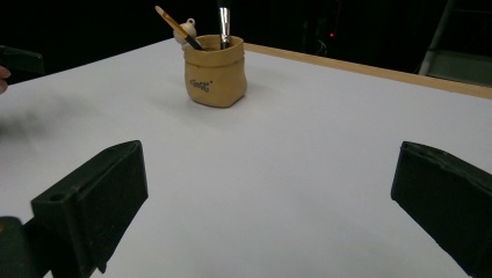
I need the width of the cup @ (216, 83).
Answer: Just about 0.077 meters.
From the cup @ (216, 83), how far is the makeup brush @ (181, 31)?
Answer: Estimated: 0.071 meters.
